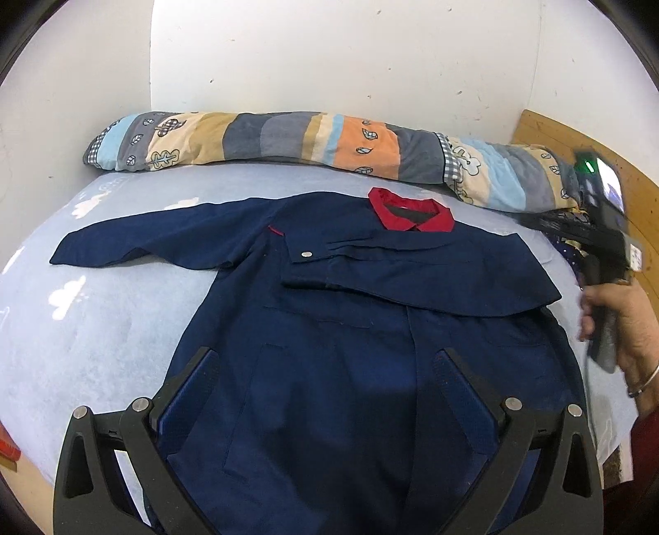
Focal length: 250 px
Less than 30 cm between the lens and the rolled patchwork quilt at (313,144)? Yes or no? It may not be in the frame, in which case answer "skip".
no
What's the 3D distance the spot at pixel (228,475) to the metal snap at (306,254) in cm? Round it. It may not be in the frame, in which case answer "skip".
28
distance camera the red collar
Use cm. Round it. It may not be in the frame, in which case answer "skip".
48
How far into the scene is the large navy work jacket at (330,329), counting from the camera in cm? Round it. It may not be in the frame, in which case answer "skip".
27
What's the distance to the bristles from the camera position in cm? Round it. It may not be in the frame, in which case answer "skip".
skip
